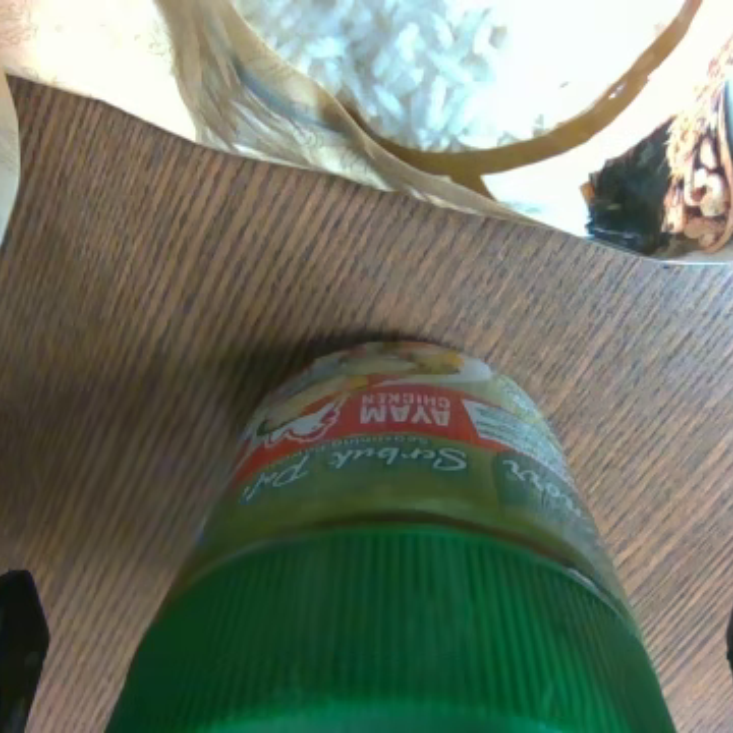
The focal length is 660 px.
Question: Does reaching the beige rice packet at [165, 58] with the camera take a longer move than reaching the green jar at [396, 601]?
Answer: Yes

Question: If I want a cropped picture showing the beige rice packet at [165, 58] without the green jar at [396, 601], should I cut from the right or left side?
Answer: Right

Question: Which is horizontally closer to the image's right edge, the beige rice packet at [165, 58] or the green jar at [396, 601]?
Answer: The green jar

Question: Starting at the camera, which would the arm touch after the longer straight move, the green jar at [396, 601] or the beige rice packet at [165, 58]?
Answer: The beige rice packet

